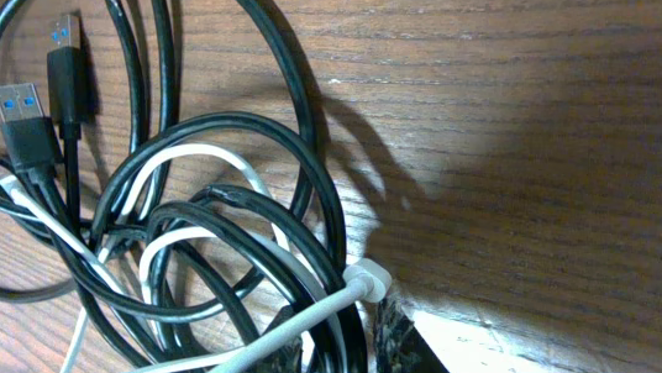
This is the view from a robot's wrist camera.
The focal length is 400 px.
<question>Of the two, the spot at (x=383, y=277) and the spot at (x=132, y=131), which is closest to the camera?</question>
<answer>The closer one is the spot at (x=383, y=277).</answer>
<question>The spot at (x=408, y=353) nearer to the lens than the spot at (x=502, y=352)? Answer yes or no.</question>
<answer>yes</answer>
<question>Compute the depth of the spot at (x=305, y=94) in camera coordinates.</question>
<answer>Approximately 110 millimeters.</answer>
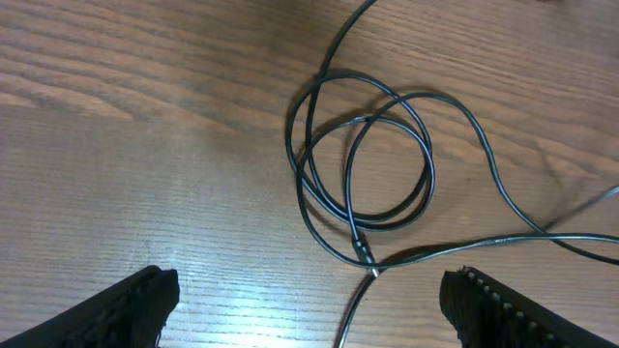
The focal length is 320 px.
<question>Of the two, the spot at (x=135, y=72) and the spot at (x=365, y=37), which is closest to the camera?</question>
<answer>The closer one is the spot at (x=135, y=72).</answer>
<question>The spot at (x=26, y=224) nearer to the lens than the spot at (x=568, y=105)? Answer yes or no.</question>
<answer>yes</answer>
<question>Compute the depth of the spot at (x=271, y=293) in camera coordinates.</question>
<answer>Approximately 255 millimeters.</answer>
